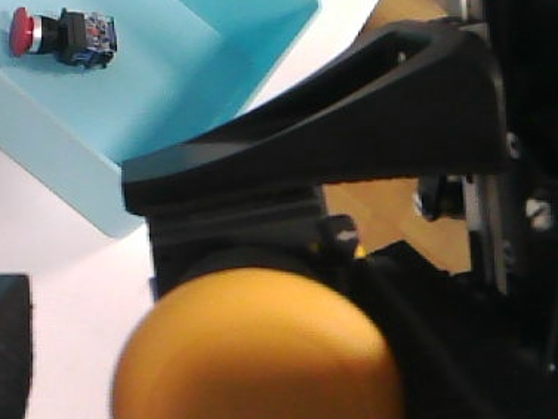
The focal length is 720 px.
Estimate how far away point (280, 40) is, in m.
0.604
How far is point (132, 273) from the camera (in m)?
0.532
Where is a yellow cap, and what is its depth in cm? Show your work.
Pixel: (258, 390)
Opposite edges: (114, 386), (400, 386)
Size in pixels = 400 − 114 = 286 px
Real size ≈ 3.9 cm
Distance = focal length × real size / size in pixels = 720 × 3.9 / 286 = 9.8 cm
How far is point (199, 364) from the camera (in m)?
0.099
